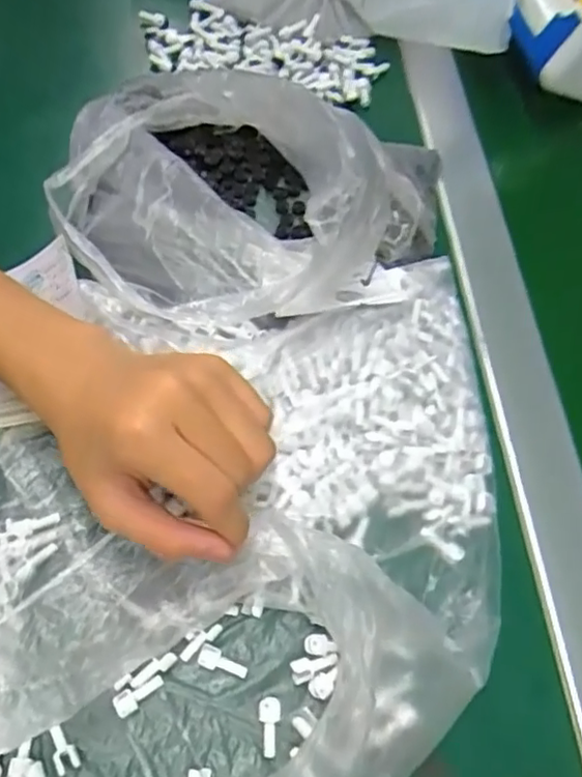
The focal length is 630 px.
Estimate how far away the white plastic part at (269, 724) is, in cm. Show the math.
Opposite edges: (269, 696), (269, 758)
Physical size ≈ 2.9 cm
Apparent size = 758 - 696 = 62 px
Depth = focal length · physical size / apparent size = 630 · 2.9 / 62 = 29.5 cm
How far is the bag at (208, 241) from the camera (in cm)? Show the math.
Opposite edges: (45, 186), (434, 186)
Physical size ≈ 23.2 cm
Apparent size = 434 - 45 = 389 px
Depth = focal length · physical size / apparent size = 630 · 23.2 / 389 = 37.6 cm
